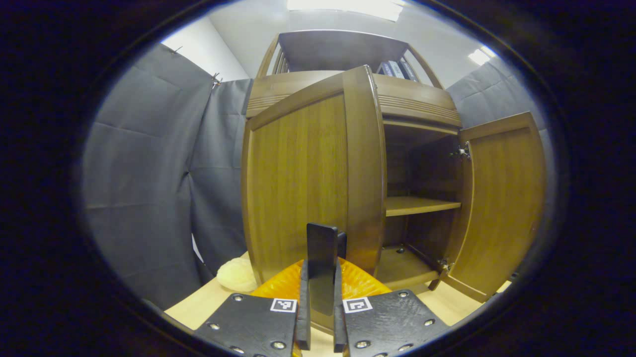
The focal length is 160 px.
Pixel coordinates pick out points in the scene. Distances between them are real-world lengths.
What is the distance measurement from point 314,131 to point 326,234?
0.11m

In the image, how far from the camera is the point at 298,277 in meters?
0.09

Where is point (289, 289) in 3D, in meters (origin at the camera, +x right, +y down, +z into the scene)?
(-0.017, 0.074, 0.074)

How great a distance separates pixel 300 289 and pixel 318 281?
2.4 cm

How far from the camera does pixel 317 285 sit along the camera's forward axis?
91mm

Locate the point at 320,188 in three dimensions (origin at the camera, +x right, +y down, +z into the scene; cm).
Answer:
(0.3, 0.7, 14.0)

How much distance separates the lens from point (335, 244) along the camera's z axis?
95mm

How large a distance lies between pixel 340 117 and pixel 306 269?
0.14 m

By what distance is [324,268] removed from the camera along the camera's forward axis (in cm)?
9.4

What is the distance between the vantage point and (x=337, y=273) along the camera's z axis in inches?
3.37

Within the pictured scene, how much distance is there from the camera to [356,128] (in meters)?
0.12

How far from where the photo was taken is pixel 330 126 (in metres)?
0.14

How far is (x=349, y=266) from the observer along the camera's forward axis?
0.315 feet

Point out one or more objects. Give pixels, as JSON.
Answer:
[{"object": "inner shelf", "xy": [422, 204]}, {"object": "brown wooden shoe cabinet", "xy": [412, 99]}]

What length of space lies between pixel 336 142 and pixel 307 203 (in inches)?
2.72
